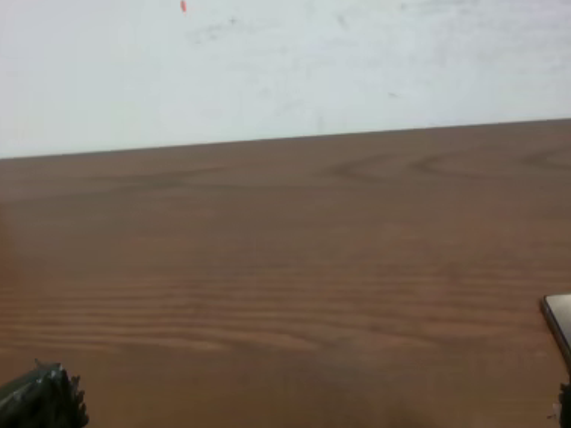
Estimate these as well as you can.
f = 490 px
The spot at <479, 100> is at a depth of 56 centimeters.
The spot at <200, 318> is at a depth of 36 centimeters.
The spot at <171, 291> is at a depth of 39 centimeters.
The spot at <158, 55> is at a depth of 58 centimeters.
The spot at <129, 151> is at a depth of 65 centimeters.
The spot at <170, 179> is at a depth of 56 centimeters.
